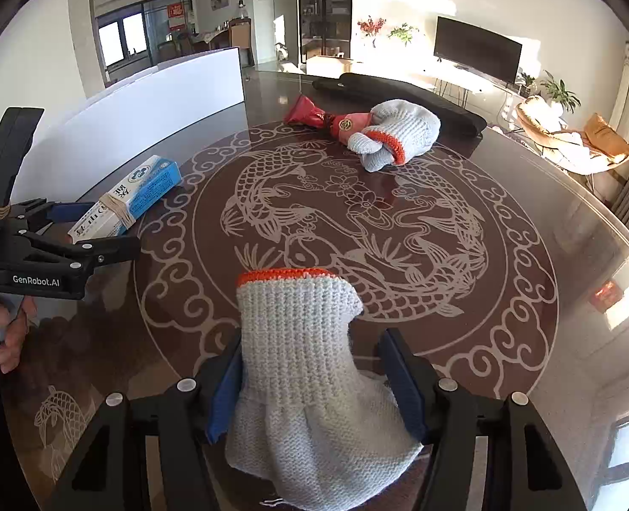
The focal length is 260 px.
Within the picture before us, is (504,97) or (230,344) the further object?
(504,97)

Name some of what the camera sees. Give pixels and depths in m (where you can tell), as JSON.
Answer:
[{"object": "red candy packet", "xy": [322, 117], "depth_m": 0.255}, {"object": "grey knit glove", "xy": [301, 357], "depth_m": 0.092}, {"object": "box", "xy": [140, 192], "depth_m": 0.175}, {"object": "white container", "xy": [140, 115], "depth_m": 0.246}, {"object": "fish-patterned glass table", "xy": [501, 315]}]

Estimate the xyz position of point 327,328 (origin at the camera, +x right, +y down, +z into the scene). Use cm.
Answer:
(0.5, 2.8, 9.8)

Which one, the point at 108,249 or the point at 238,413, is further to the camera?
the point at 108,249

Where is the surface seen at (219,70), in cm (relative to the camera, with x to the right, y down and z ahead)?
(-14.1, -28.0, 30.2)

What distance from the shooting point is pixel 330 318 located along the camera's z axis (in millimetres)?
100

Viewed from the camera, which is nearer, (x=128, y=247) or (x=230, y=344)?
(x=230, y=344)

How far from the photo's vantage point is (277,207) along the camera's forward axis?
0.189m

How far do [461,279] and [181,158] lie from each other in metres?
0.289

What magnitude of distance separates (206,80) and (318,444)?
42.2cm

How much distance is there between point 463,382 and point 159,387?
0.157 m

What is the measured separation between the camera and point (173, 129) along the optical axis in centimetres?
30.0

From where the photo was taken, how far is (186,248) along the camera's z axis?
165 millimetres

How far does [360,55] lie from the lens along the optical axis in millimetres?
2290

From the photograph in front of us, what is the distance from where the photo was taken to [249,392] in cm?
8.8

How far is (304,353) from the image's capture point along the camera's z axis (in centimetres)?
9.3

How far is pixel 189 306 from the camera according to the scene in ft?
0.447

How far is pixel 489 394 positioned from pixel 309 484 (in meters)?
0.101
